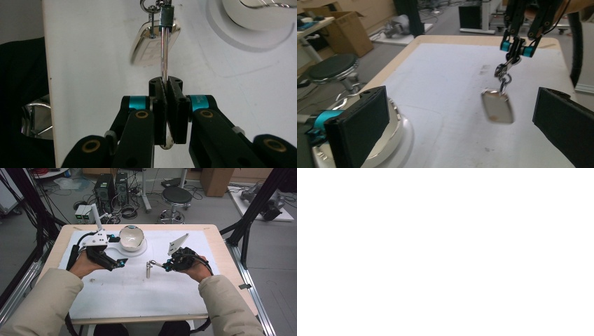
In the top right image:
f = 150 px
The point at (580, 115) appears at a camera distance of 2.5 inches.
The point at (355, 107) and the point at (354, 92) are 58.6 inches apart.
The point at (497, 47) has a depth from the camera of 21.1 inches.
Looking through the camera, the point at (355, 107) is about 2.5 inches away.
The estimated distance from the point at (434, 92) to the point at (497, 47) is 11.5 inches.
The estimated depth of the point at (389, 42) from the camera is 91.3 inches.
